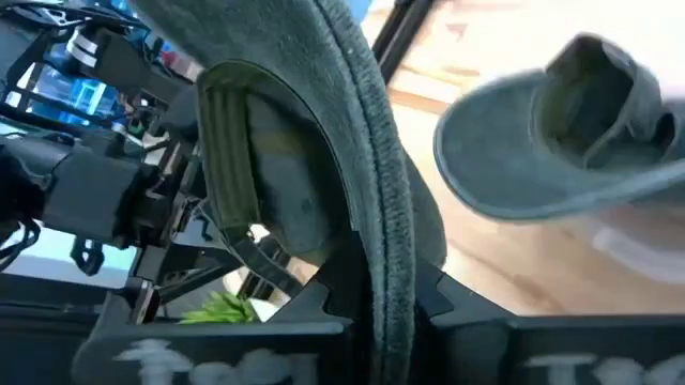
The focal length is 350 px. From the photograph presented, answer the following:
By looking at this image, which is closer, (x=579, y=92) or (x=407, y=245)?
(x=407, y=245)

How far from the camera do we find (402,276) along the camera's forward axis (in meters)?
0.06

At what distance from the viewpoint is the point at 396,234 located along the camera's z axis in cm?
6.4

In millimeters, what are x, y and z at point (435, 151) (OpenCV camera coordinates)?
(67, -30, 245)

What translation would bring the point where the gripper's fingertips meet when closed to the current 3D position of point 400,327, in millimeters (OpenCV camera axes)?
(1, 6, -45)

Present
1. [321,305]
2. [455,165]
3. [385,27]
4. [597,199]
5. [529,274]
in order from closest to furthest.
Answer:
[321,305], [597,199], [455,165], [529,274], [385,27]

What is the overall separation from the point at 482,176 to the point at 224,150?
16.5cm

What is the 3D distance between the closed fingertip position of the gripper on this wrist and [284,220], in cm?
5.9

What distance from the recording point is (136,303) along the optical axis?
0.23 metres

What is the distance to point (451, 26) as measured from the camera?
54.2 centimetres

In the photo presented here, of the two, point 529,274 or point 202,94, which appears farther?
point 529,274

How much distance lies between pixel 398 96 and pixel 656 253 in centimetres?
39.9

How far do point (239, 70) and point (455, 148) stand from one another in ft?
0.53

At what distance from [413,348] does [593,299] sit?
313 mm

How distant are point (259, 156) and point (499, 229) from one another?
313 mm

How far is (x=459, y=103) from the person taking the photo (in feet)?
0.85

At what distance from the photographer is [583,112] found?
0.27 metres

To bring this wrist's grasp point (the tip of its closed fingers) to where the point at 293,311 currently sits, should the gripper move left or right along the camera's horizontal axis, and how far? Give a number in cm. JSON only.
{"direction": "left", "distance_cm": 1.9}

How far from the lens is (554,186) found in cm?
22.0

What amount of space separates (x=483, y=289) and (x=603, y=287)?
10.7 cm

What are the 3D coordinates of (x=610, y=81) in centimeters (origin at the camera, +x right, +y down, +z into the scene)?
(20.4, -8.5, 25.9)

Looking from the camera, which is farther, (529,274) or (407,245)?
(529,274)

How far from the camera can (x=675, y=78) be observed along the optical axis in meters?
0.31

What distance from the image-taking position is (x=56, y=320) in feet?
1.57

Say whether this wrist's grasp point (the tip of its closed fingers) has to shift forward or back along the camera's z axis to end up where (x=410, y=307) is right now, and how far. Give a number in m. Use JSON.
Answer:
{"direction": "back", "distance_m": 0.045}

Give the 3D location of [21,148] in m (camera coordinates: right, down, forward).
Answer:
(-0.209, -0.030, 0.224)

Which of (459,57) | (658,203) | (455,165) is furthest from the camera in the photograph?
(459,57)
